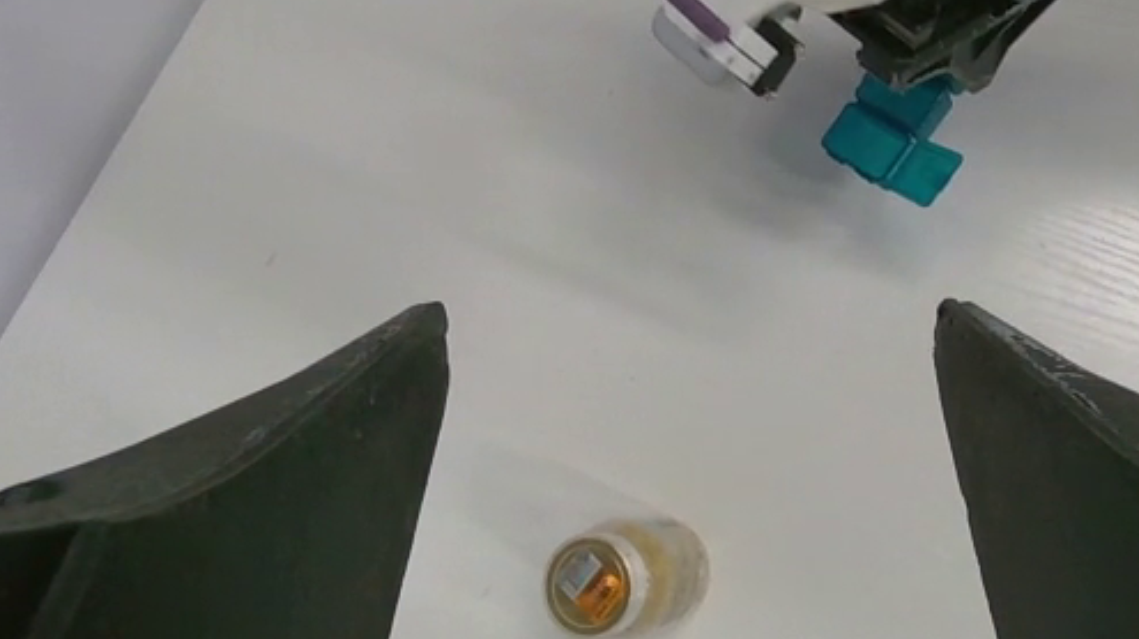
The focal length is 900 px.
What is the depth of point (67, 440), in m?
0.56
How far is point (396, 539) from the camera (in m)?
0.12
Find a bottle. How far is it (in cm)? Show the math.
Position in the image: (631, 575)
Edge pixels: (624, 520), (629, 634)
Span in pixels = sqrt((629 - 624)^2 + (634 - 520)^2) = 114 px
Physical span ≈ 4.4 cm
Distance from the camera = focal length * physical span / span in pixels = 900 * 4.4 / 114 = 34.7 cm
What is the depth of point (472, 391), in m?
0.49
